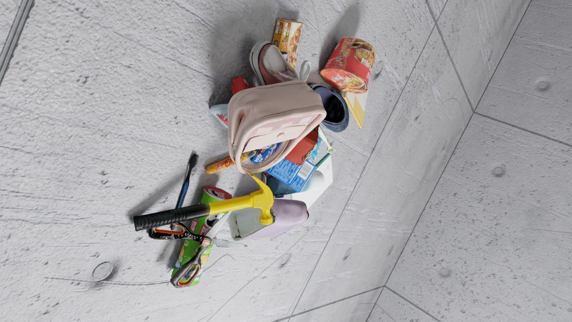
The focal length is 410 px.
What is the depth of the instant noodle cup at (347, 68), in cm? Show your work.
Opposite edges: (354, 37), (341, 90)
Real size across the view ≈ 14.8 cm
Size in pixels = √((354 − 341)² + (90 − 37)²) = 55 px
Distance from the camera = focal length × real size / size in pixels = 410 × 14.8 / 55 = 110.3 cm
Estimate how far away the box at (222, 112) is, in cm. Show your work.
Opposite edges: (233, 78), (273, 149)
Real size across the view ≈ 18.4 cm
Size in pixels = √((273 − 233)² + (149 − 78)²) = 81 px
Distance from the camera = focal length × real size / size in pixels = 410 × 18.4 / 81 = 93.1 cm
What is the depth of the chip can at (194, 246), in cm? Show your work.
Opposite edges: (218, 188), (179, 287)
Real size across the view ≈ 25.3 cm
Size in pixels = √((218 − 179)² + (287 − 188)²) = 106 px
Distance from the camera = focal length × real size / size in pixels = 410 × 25.3 / 106 = 97.9 cm
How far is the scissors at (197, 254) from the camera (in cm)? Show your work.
Opposite edges: (170, 279), (247, 245)
Real size across the view ≈ 18.8 cm
Size in pixels = √((247 − 170)² + (279 − 245)²) = 84 px
Distance from the camera = focal length × real size / size in pixels = 410 × 18.8 / 84 = 91.8 cm
